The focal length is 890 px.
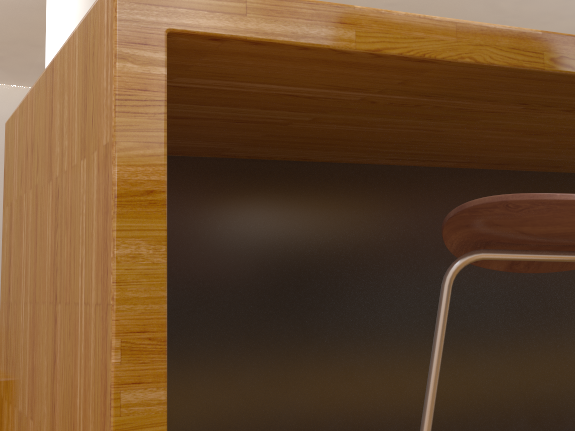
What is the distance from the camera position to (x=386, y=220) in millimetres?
1727

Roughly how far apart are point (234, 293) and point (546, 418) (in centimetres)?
73

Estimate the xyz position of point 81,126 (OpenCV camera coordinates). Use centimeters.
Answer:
(-21, -9, 91)

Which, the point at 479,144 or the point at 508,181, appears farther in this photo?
the point at 508,181

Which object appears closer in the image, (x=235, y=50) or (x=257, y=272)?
(x=235, y=50)

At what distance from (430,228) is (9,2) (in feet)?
20.0

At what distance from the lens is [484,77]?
101cm

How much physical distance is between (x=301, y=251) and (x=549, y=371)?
2.03 ft

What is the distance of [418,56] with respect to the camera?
92 centimetres

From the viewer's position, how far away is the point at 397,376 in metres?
1.71

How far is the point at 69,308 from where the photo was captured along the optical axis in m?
0.93

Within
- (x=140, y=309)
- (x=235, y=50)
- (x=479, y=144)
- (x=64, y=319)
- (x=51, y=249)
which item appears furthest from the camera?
(x=479, y=144)

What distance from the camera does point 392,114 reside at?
123cm

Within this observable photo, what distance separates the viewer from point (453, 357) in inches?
69.5

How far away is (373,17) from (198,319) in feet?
2.61

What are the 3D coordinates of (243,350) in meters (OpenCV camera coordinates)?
(-0.08, 0.24, 1.58)

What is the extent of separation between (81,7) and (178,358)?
4.44 meters

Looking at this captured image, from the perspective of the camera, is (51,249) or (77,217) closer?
(77,217)

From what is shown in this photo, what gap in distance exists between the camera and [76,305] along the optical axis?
902 millimetres

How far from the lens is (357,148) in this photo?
1.52 metres

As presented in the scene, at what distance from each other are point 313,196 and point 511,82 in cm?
67

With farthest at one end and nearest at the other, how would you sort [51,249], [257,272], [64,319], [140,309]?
[257,272] → [51,249] → [64,319] → [140,309]

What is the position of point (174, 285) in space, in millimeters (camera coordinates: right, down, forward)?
(-194, 119, 1543)
